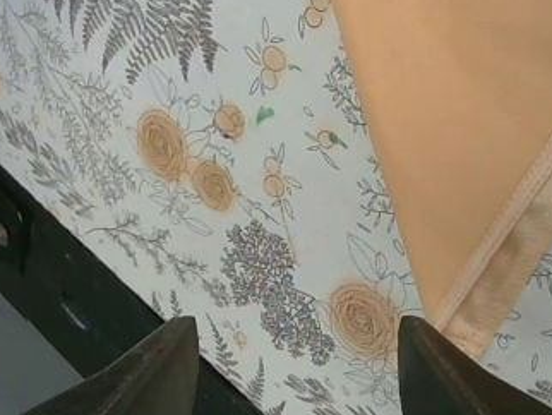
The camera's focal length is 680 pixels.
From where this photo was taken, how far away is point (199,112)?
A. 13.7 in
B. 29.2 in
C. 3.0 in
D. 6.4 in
A
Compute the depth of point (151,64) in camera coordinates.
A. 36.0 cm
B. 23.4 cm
A
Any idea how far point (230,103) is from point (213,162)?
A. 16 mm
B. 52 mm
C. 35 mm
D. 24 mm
C
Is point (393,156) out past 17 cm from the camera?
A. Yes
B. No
A
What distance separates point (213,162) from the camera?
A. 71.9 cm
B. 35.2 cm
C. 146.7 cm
B
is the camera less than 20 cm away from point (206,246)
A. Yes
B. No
B
